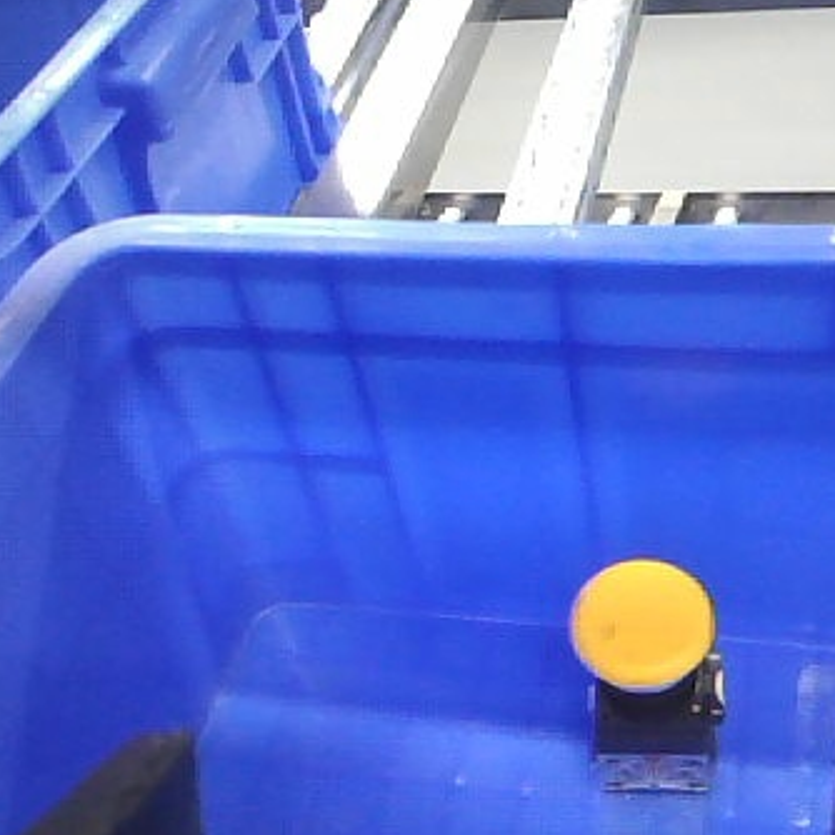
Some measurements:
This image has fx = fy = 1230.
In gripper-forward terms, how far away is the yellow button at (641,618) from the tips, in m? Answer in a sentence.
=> The forward distance from the fingertips along the approach axis to the yellow button at (641,618) is 0.196m.
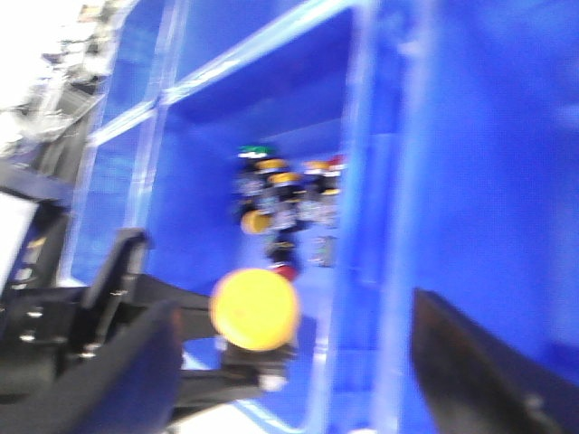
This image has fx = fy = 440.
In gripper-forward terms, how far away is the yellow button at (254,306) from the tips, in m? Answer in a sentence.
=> The forward distance from the fingertips along the approach axis to the yellow button at (254,306) is 0.074m.
